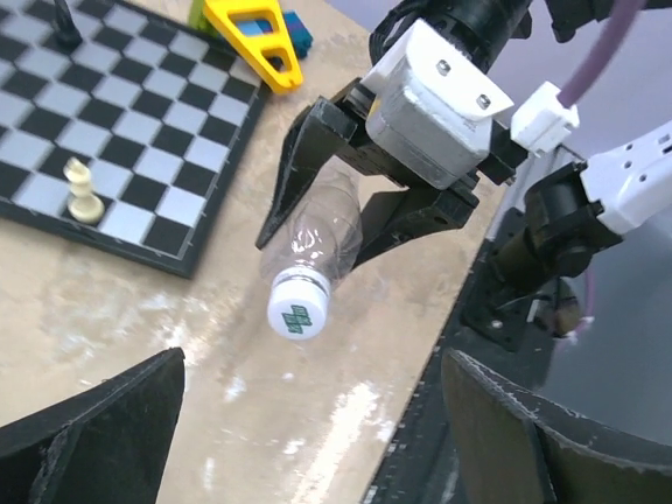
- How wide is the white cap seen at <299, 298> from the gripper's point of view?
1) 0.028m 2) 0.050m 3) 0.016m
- 1)
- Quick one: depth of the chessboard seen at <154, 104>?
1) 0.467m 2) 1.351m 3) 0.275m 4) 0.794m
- 1)
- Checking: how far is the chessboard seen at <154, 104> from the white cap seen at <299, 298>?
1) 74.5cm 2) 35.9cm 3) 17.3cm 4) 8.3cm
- 2)
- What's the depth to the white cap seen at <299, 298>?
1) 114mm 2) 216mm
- 2)
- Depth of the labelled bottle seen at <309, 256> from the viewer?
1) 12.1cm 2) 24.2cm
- 2)
